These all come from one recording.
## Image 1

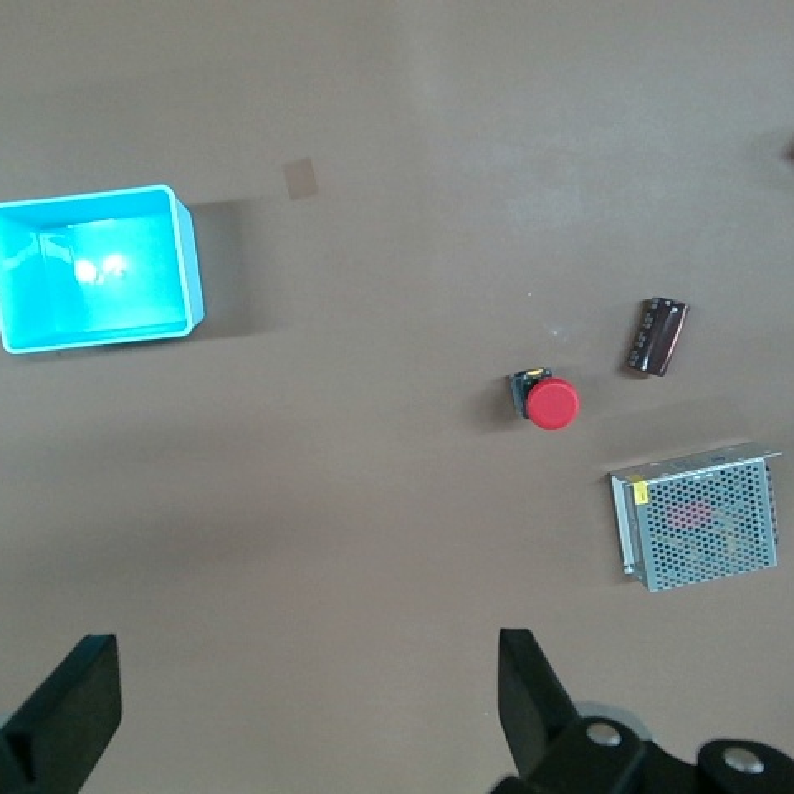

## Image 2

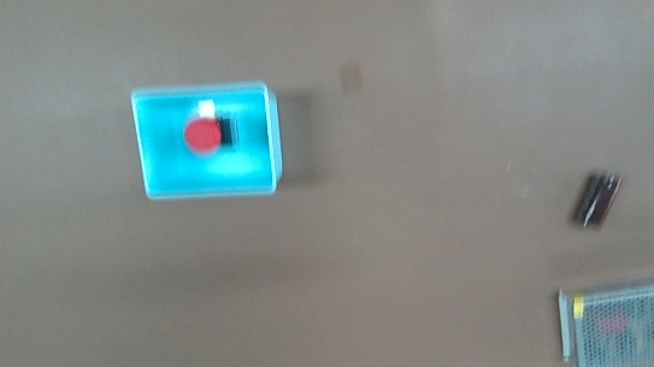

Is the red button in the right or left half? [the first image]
Right.
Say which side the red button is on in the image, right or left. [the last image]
Left.
